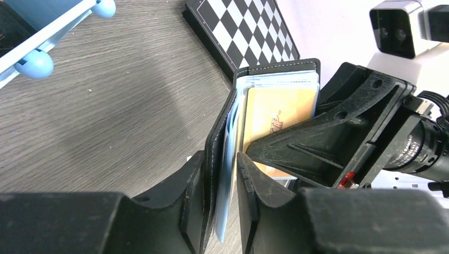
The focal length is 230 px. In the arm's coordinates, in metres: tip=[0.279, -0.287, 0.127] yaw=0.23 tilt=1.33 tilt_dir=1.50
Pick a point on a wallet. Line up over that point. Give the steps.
Wallet: pixel (306, 64)
Spot straight below the gripper: (219, 155)
Offset right in the picture ≈ 0.045 m
Offset up in the picture ≈ 0.072 m
Picture right, in the arm's axes = (cos(yaw), sin(yaw)) = (cos(0.23), sin(0.23)) = (0.974, 0.228)
Picture up, in the arm's axes = (-sin(yaw), cos(yaw)) = (-0.228, 0.974)
Move = offset right × picture right + offset up × picture up = 0.045 × (0.974, 0.228) + 0.072 × (-0.228, 0.974) = (0.027, 0.080) m
Goal = tip + move = (0.279, -0.287) + (0.027, 0.080) = (0.306, -0.207) m
Length of the move = √(0.027² + 0.080²) = 0.084 m
Already lined up (within 0.02 m)? 0.084 ≥ 0.02, so no
